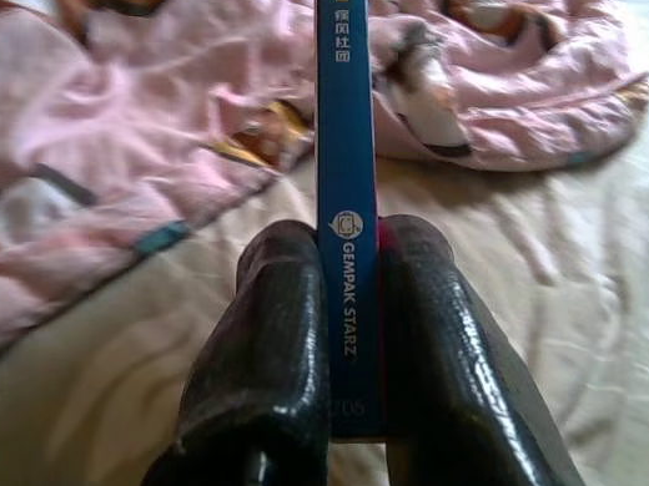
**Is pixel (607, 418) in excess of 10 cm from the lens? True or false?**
True.

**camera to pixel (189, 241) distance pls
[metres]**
0.276 m.

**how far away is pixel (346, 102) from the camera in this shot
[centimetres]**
About 9.8 cm.

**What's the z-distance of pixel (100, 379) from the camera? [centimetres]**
Pixel (100, 379) sits about 21.8 cm away.

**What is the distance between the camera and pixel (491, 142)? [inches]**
Around 13.6 in.

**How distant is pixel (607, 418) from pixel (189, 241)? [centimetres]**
Roughly 22.8 cm.

